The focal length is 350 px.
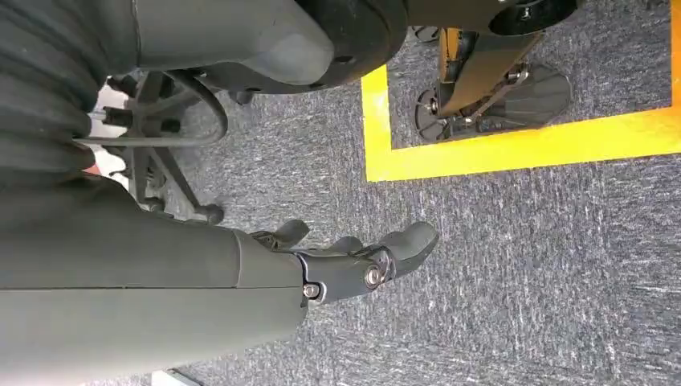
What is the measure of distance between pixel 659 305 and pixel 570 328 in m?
0.10

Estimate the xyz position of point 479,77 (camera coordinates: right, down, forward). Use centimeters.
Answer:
(12.5, -10.7, 31.3)

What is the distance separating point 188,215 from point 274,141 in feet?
1.38

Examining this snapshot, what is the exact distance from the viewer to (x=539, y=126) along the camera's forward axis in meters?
0.47

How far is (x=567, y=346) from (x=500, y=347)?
3.34 inches

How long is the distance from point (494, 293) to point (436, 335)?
0.12m

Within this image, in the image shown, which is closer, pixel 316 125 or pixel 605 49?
pixel 605 49

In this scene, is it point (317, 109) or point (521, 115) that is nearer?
point (521, 115)

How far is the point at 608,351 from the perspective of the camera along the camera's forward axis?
0.43 meters

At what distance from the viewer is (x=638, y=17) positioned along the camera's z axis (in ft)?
1.34

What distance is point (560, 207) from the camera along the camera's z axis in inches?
18.06

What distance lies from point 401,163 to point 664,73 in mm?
347

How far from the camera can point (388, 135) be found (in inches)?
24.35

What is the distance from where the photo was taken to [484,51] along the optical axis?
10.09 inches

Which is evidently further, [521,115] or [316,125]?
[316,125]

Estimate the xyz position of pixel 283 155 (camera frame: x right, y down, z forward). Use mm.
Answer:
(-130, -90, 785)

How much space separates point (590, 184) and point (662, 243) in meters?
0.10

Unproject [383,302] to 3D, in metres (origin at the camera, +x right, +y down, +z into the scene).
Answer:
(0.076, 0.192, 0.622)

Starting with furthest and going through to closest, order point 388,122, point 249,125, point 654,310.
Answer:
point 249,125, point 388,122, point 654,310

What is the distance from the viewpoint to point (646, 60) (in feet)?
1.32

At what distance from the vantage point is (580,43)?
0.44m

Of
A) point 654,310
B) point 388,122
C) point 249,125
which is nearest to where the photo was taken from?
point 654,310

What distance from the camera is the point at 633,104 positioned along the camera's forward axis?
41.2 centimetres
